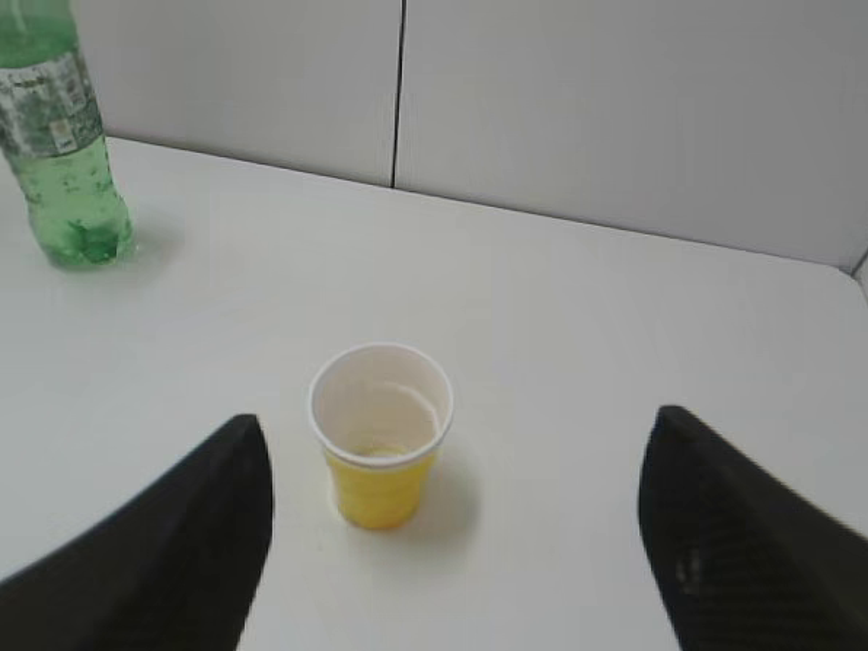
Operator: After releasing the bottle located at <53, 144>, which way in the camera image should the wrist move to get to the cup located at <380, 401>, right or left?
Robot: right
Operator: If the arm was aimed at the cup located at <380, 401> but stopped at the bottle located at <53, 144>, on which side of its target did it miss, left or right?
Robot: left
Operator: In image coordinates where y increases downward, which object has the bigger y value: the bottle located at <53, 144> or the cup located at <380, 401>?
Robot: the cup
